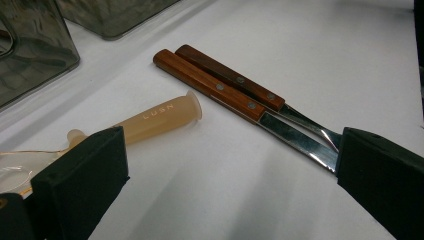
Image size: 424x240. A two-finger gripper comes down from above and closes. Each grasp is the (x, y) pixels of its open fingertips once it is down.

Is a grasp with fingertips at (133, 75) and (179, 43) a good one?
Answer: No

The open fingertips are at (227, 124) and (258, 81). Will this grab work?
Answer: Yes

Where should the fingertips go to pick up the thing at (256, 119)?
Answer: [[222, 120], [257, 81]]

